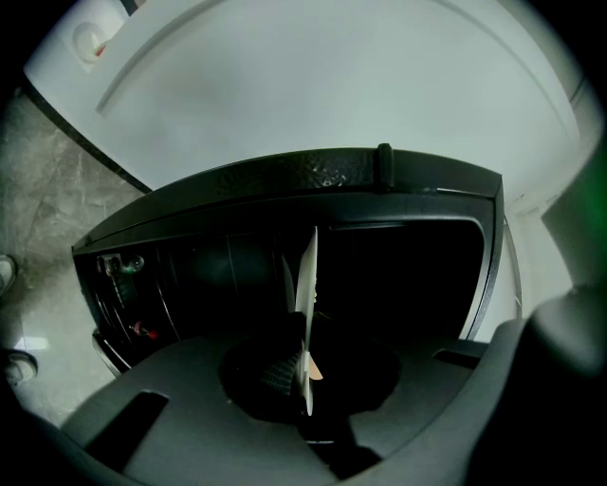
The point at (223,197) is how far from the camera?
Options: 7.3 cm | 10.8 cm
7.3 cm

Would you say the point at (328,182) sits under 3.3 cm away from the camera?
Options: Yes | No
No

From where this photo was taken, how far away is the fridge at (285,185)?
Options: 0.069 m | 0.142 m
0.069 m

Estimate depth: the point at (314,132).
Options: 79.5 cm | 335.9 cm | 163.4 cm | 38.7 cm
38.7 cm

